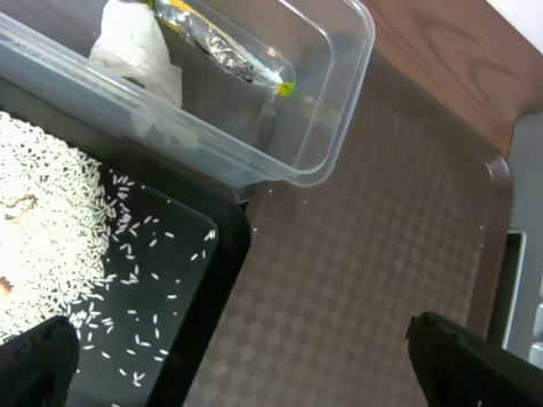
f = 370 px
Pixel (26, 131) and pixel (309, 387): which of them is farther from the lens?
pixel (309, 387)
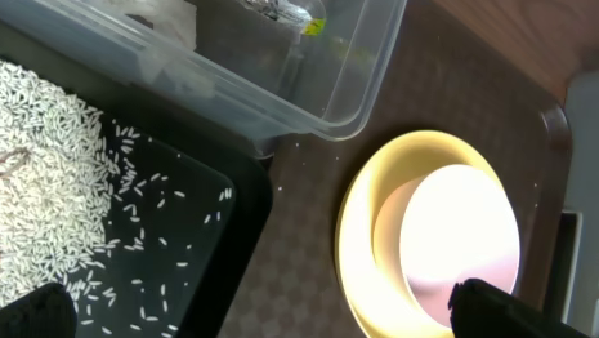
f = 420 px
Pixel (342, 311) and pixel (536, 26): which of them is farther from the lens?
pixel (536, 26)
